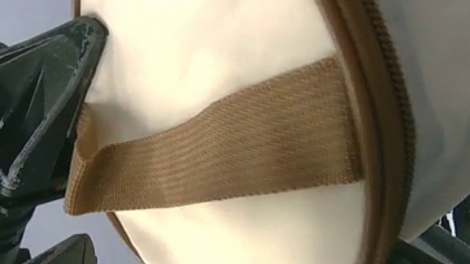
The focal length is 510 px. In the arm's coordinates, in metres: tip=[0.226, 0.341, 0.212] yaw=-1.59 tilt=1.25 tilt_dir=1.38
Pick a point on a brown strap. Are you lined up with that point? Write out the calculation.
Brown strap: pixel (281, 134)
Spot straight below the gripper: (230, 244)
Error right in the picture ≈ 0.009 m
Error up in the picture ≈ 0.043 m
Picture right, in the arm's axes = (cos(yaw), sin(yaw)) = (cos(-1.59), sin(-1.59)) = (-0.019, -1.000)
Picture up, in the arm's axes = (-sin(yaw), cos(yaw)) = (1.000, -0.019)
Move = error right × picture right + error up × picture up = 0.009 × (-0.019, -1.000) + 0.043 × (1.000, -0.019) = (0.043, -0.010) m
Goal = tip + move = (0.226, 0.341) + (0.043, -0.010) = (0.269, 0.331) m
Distance to move = √(0.043² + (-0.010)²) = 0.044 m
Lined up (within 0.02 m)? 0.044 ≥ 0.02, so no
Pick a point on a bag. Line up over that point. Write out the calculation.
Bag: pixel (344, 37)
Spot straight below the gripper: (230, 244)
Error right in the picture ≈ 0.015 m
Error up in the picture ≈ 0.068 m
Picture right, in the arm's axes = (cos(yaw), sin(yaw)) = (cos(-1.59), sin(-1.59)) = (-0.019, -1.000)
Picture up, in the arm's axes = (-sin(yaw), cos(yaw)) = (1.000, -0.019)
Move = error right × picture right + error up × picture up = 0.015 × (-0.019, -1.000) + 0.068 × (1.000, -0.019) = (0.068, -0.016) m
Goal = tip + move = (0.226, 0.341) + (0.068, -0.016) = (0.294, 0.325) m
Distance to move = √(0.068² + (-0.016)²) = 0.070 m
Lined up before moving (within 0.02 m)? 0.070 ≥ 0.02, so no
